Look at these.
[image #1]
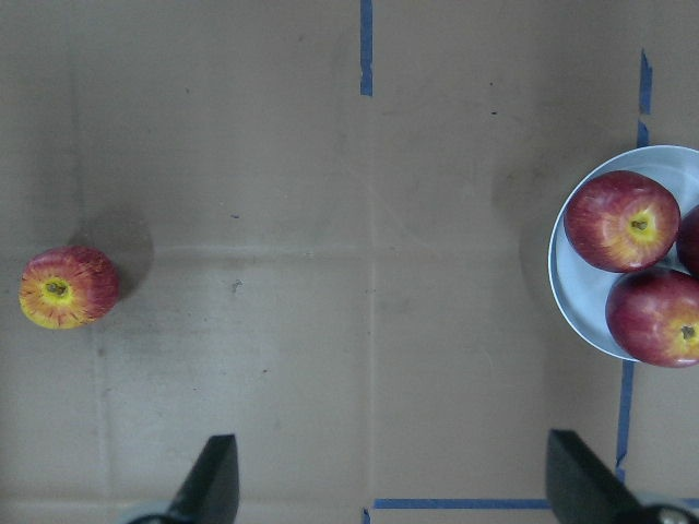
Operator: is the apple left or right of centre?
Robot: Right.
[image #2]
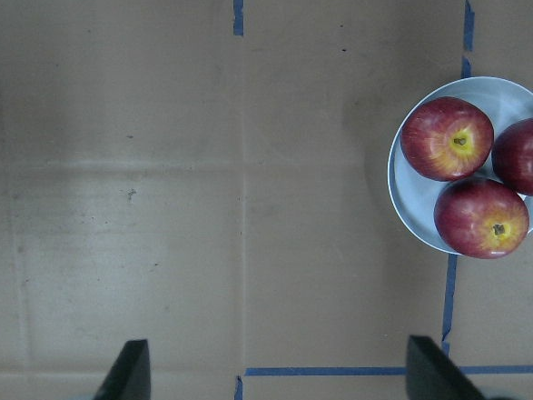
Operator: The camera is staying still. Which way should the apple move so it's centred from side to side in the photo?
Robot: Left.
